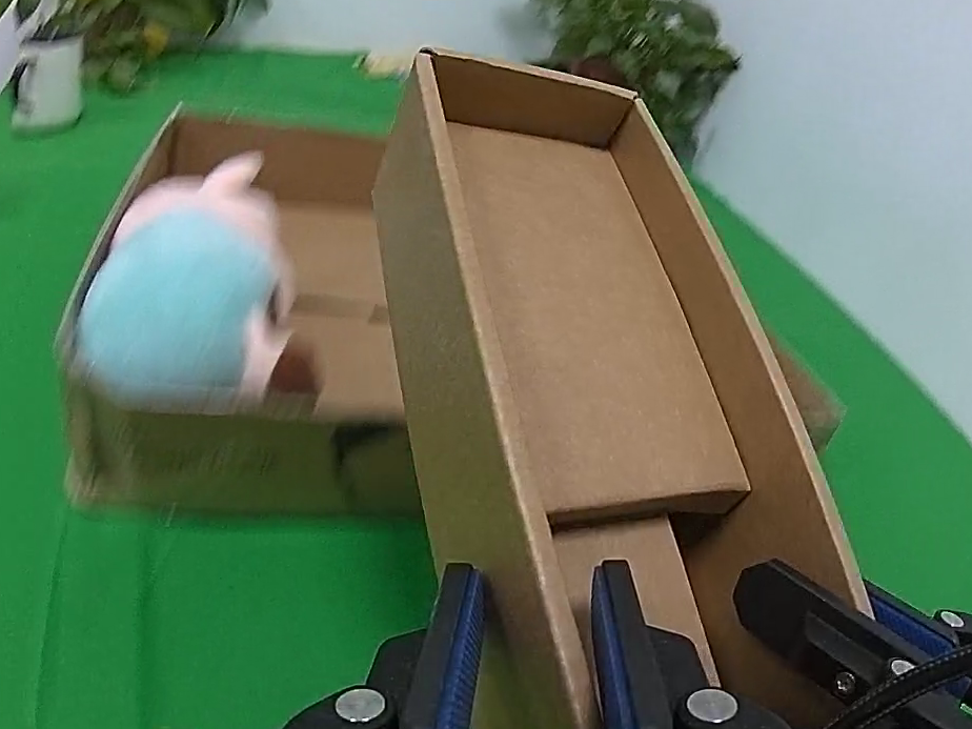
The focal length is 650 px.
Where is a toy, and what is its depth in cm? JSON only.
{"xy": [191, 296], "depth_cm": 24.4}
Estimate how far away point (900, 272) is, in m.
0.746
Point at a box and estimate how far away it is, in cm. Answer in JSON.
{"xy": [589, 371], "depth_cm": 16.2}
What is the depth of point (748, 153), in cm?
102.0
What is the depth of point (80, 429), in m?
0.222
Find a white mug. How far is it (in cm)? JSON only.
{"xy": [45, 86], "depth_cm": 51.8}
